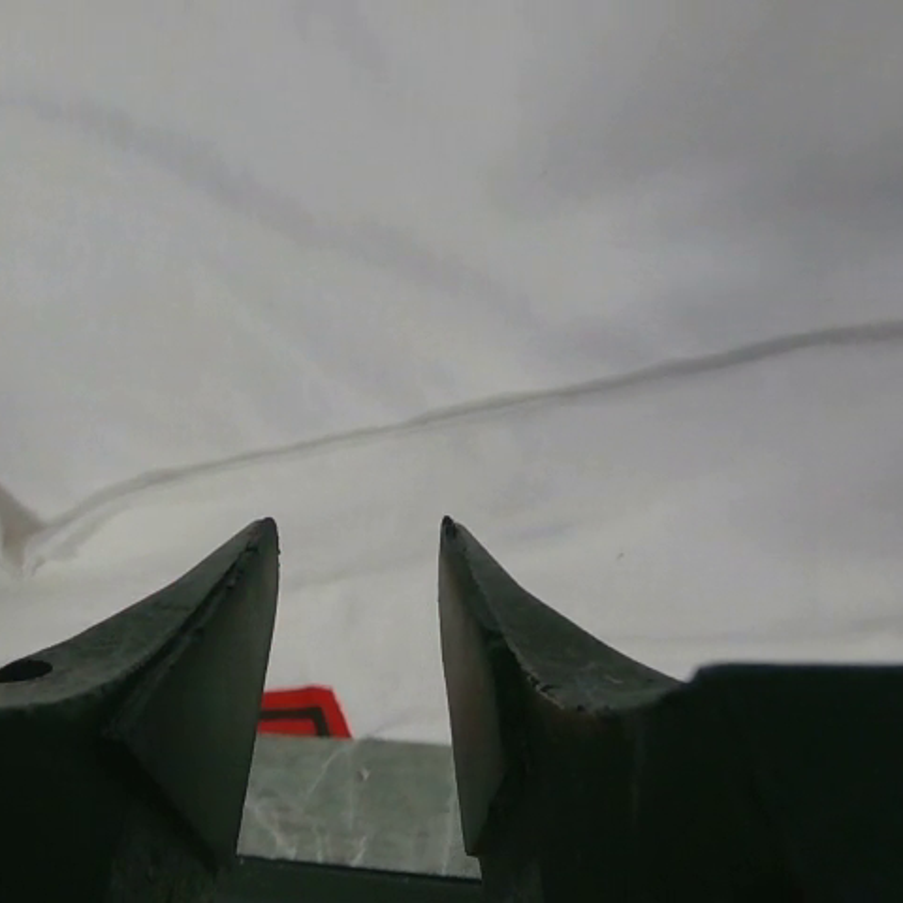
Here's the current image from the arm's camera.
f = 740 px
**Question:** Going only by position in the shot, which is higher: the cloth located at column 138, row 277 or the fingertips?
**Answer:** The cloth located at column 138, row 277.

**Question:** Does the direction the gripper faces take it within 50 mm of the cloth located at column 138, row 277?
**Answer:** No.

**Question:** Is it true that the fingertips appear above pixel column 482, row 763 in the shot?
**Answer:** Yes.

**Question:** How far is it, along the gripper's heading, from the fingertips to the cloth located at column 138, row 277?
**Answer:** 13.7 cm.

